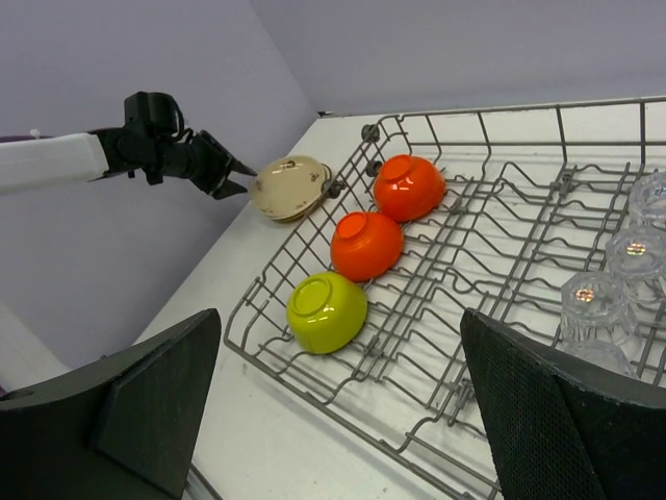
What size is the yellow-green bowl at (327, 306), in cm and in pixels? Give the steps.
Actual span ≈ 10.4 cm
Opposite edges: (294, 335), (359, 286)
Apparent span = sqrt((359 - 294)^2 + (335 - 286)^2) = 81 px
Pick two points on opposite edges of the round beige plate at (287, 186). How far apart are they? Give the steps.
Actual span ≈ 14.7 cm
Opposite edges: (259, 209), (318, 162)
Apparent span = sqrt((318 - 259)^2 + (209 - 162)^2) = 75 px
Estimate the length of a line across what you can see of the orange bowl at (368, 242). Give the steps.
Actual span ≈ 9.3 cm
Opposite edges: (334, 234), (397, 259)
Apparent span = sqrt((397 - 334)^2 + (259 - 234)^2) = 68 px
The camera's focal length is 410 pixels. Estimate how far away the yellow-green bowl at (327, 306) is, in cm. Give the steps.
Depth = focal length * actual span / apparent span = 410 * 10.4 / 81 = 52.6 cm
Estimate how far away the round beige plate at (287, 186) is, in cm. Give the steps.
Depth = focal length * actual span / apparent span = 410 * 14.7 / 75 = 80.4 cm
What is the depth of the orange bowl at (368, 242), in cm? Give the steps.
Depth = focal length * actual span / apparent span = 410 * 9.3 / 68 = 56.1 cm
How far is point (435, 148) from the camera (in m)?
0.690
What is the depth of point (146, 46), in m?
0.744
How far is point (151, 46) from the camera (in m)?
0.751
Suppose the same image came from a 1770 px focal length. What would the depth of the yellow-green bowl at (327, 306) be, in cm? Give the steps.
Depth = focal length * actual span / apparent span = 1770 * 10.4 / 81 = 227.3 cm
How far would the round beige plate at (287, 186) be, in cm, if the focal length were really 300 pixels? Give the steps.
Depth = focal length * actual span / apparent span = 300 * 14.7 / 75 = 58.8 cm
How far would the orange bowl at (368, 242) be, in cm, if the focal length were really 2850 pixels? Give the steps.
Depth = focal length * actual span / apparent span = 2850 * 9.3 / 68 = 389.8 cm
